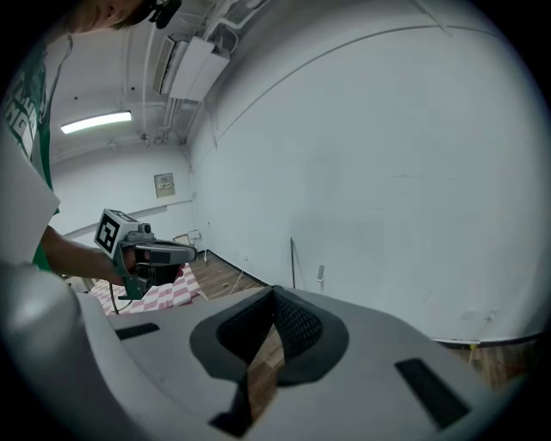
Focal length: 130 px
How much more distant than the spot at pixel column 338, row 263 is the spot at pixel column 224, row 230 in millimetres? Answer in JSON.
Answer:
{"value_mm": 1192}
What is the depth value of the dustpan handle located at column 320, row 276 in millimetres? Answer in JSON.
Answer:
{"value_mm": 487}
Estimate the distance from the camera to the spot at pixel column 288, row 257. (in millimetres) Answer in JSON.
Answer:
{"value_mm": 1168}
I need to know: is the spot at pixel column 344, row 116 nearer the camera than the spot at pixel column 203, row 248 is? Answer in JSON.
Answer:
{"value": true}
